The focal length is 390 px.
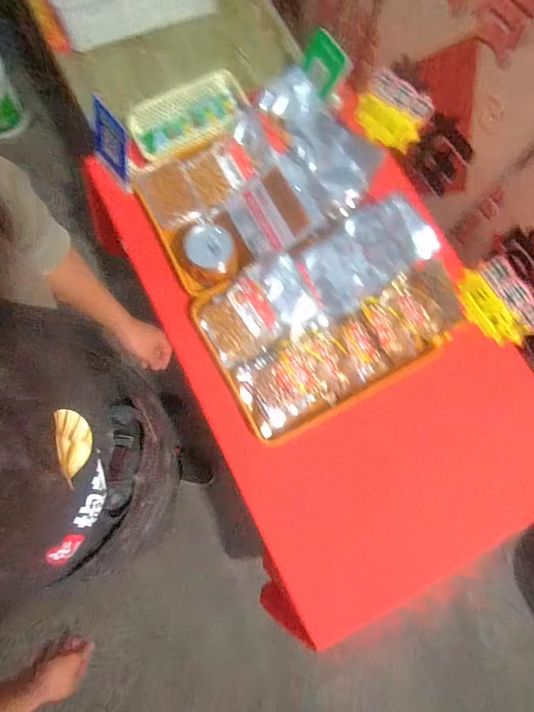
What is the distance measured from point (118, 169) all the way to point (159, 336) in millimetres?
475

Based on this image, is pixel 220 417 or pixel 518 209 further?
pixel 220 417

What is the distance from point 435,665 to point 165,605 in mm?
1132

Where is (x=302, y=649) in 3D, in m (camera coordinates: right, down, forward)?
(0.152, 1.252, 1.658)

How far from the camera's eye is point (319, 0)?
126.0 centimetres

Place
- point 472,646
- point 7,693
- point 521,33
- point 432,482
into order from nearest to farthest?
point 7,693, point 521,33, point 432,482, point 472,646

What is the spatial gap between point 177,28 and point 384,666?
2.358 m

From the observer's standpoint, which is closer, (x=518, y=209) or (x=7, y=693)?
(x=7, y=693)

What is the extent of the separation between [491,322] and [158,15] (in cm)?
117.1

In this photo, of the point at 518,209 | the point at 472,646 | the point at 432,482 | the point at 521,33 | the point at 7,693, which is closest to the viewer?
the point at 7,693

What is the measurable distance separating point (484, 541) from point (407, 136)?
884mm

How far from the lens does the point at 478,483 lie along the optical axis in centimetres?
91.6

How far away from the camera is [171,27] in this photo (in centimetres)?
111.8

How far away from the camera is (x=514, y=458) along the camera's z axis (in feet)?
2.969

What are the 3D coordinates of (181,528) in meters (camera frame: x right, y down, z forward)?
(-0.401, 0.810, 1.822)

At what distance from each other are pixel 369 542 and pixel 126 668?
50.15 inches

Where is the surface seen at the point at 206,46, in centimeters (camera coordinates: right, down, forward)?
(-17.9, -91.5, 114.9)

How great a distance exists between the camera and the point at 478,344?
0.962 meters

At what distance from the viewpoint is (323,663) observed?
63.74 inches

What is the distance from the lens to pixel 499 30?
0.699 m

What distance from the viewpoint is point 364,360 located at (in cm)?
79.8

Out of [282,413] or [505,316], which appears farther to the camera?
[282,413]

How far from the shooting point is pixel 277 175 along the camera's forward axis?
0.890 m
